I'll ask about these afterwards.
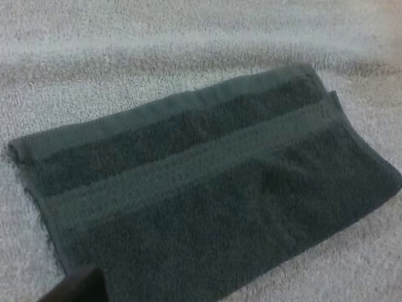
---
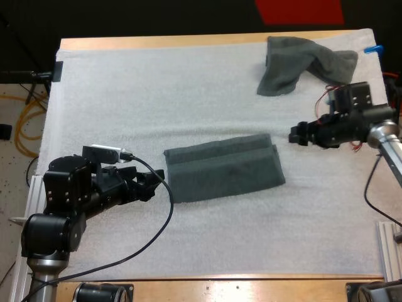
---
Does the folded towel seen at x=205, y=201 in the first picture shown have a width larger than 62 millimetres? Yes
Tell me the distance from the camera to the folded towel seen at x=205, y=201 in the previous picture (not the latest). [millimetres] 381 millimetres
